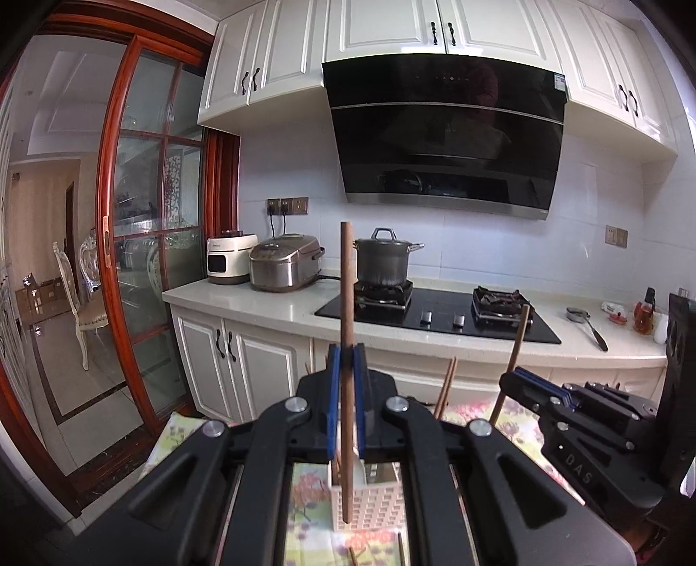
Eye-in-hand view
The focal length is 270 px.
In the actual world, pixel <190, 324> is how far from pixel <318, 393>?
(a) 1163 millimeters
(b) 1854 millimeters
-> a
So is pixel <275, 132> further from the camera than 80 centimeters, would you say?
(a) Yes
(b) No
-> a
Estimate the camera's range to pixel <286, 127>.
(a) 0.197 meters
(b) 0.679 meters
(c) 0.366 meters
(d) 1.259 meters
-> d
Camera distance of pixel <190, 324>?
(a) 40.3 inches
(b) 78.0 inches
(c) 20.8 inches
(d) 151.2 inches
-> a
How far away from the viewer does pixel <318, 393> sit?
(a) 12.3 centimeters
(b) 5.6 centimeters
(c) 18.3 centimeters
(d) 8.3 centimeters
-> d
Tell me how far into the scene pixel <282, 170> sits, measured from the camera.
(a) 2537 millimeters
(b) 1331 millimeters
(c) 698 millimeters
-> b
